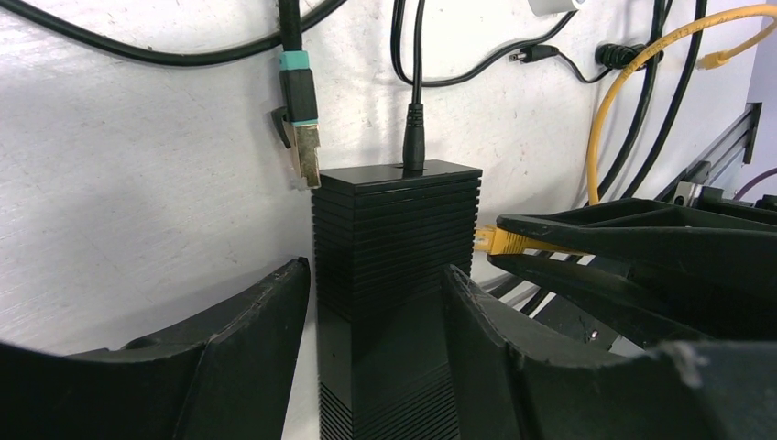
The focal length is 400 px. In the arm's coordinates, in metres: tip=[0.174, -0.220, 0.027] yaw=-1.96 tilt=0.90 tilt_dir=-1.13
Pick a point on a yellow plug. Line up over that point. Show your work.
Yellow plug: pixel (497, 242)
Spot straight below the gripper: (372, 270)
Gap right in the image ≈ 0.072 m
Gap up in the image ≈ -0.003 m
Image right, in the arm's axes = (cos(yaw), sin(yaw)) = (cos(-1.96), sin(-1.96)) = (-0.379, -0.925)
Image up, in the arm's axes = (-sin(yaw), cos(yaw)) = (0.925, -0.379)
Move = gap right * image right + gap up * image up = 0.072 * (-0.379, -0.925) + (-0.003) * (0.925, -0.379) = (-0.030, -0.065) m
Target = tip + move = (0.174, -0.220) + (-0.030, -0.065) = (0.144, -0.285) m
Distance to move = sqrt((-0.030)^2 + (-0.065)^2) = 0.072 m
Lined up already (within 0.02 m)? 0.072 >= 0.02, so no
